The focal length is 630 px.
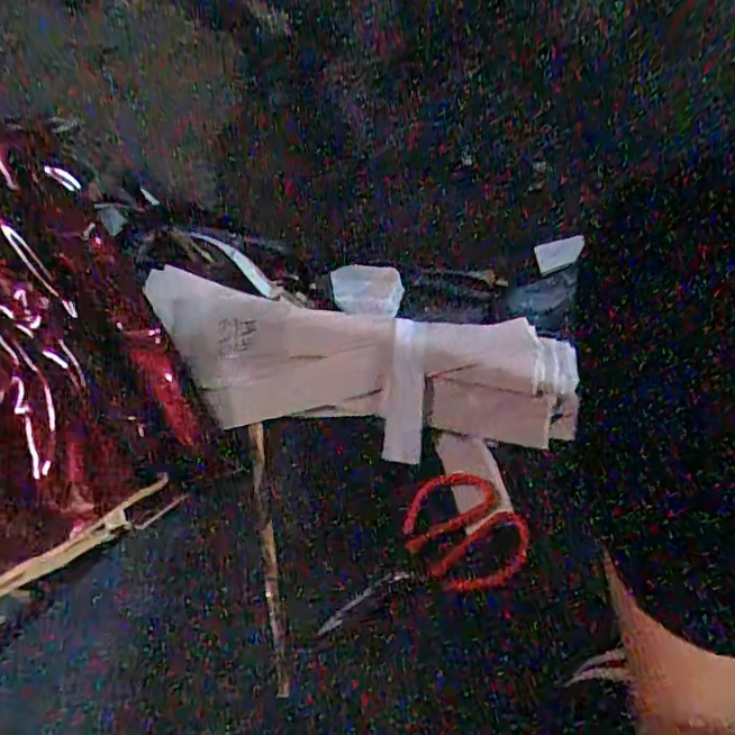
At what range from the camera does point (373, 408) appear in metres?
0.674

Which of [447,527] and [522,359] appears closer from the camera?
[447,527]

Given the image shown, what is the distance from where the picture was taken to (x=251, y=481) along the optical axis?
646mm

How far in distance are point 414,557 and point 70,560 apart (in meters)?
0.316

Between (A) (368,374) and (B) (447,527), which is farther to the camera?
(A) (368,374)

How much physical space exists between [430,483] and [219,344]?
0.274m

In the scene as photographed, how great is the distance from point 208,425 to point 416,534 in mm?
244

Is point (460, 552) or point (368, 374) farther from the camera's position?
point (368, 374)

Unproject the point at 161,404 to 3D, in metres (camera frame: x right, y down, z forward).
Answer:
(-0.215, 0.038, 0.654)

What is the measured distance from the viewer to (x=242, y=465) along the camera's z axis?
64.7 cm

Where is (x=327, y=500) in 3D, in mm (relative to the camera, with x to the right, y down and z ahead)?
(-41, 138, 650)

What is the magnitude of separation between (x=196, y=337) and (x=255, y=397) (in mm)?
100

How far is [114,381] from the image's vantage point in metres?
0.645

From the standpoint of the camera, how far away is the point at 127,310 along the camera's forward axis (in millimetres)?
669

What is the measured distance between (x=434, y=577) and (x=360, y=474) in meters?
0.131

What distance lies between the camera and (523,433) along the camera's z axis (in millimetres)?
665

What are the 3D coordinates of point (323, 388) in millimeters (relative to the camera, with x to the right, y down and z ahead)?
(-48, 22, 674)

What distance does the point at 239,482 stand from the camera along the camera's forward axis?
0.643 meters

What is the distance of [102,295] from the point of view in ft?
2.110

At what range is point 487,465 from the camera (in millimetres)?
646

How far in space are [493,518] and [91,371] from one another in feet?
1.386
